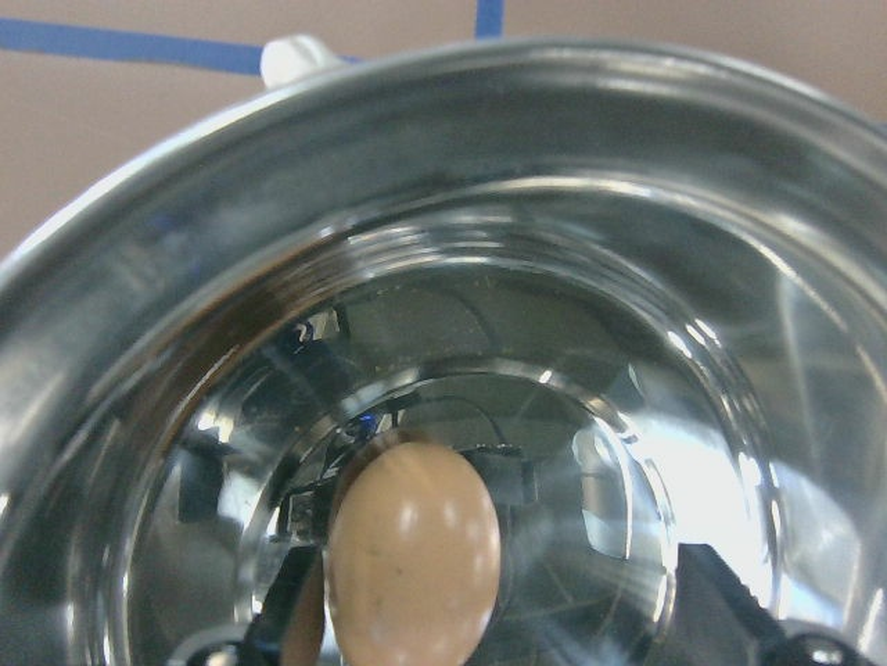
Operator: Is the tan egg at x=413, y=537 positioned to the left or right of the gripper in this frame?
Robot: Hmm, left.
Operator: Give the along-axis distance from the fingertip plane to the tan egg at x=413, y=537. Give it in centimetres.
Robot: That'd be 1.8 centimetres.
